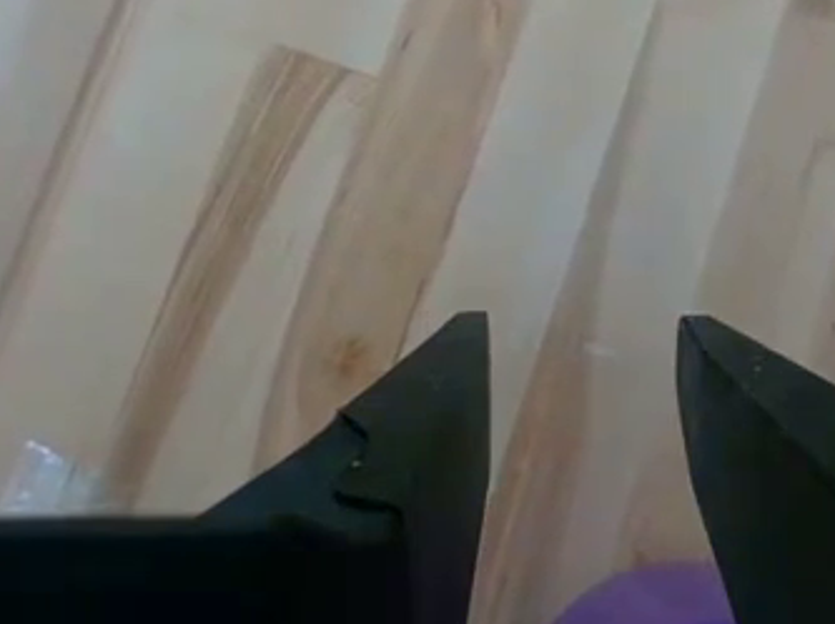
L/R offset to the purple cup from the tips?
Right by 1.3 inches
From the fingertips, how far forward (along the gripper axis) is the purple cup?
3.5 inches
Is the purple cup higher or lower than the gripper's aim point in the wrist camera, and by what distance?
Down by 5.5 inches
